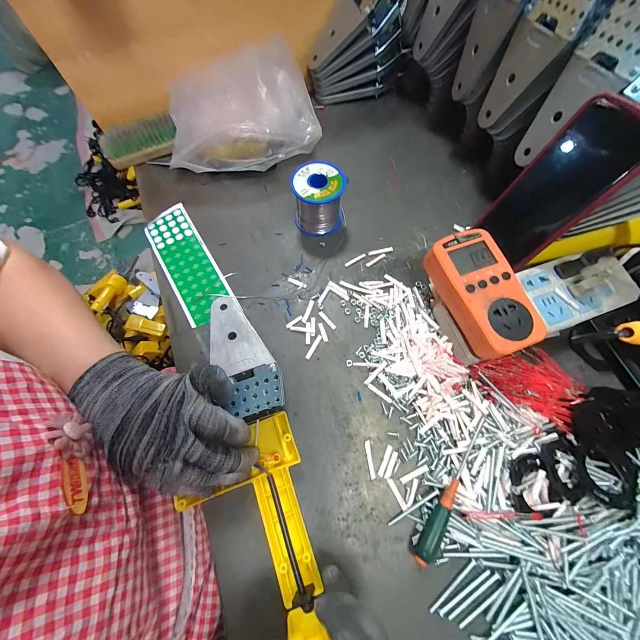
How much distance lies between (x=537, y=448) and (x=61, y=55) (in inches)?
26.99

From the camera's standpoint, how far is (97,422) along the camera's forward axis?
0.747 feet

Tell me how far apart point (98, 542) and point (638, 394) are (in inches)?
20.13

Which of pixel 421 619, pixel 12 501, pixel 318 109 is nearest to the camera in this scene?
pixel 12 501

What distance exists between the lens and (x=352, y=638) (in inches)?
6.24

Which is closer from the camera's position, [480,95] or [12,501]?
[12,501]

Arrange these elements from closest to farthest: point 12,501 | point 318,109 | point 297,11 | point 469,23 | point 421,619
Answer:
point 12,501 → point 421,619 → point 469,23 → point 318,109 → point 297,11

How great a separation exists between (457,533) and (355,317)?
23.1 cm

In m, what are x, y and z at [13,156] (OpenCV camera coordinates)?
(-1.786, -0.955, 1.615)

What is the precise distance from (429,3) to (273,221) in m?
0.372

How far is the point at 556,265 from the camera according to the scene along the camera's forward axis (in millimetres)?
325

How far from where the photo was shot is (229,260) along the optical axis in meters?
0.363

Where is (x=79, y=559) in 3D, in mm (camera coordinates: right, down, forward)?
(-159, 159, 184)

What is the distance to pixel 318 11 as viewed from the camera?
0.569 m

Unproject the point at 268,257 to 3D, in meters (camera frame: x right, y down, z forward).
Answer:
(-0.068, -0.083, 0.369)

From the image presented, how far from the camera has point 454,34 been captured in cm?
38.0

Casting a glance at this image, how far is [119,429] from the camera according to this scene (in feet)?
0.720

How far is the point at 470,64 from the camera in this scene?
35.7 cm

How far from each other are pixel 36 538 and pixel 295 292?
0.281 metres

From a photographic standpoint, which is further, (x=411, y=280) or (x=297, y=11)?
(x=297, y=11)

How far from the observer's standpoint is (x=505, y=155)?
0.374 metres

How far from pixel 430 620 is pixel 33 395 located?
36.9 centimetres

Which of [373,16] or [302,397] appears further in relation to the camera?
[373,16]
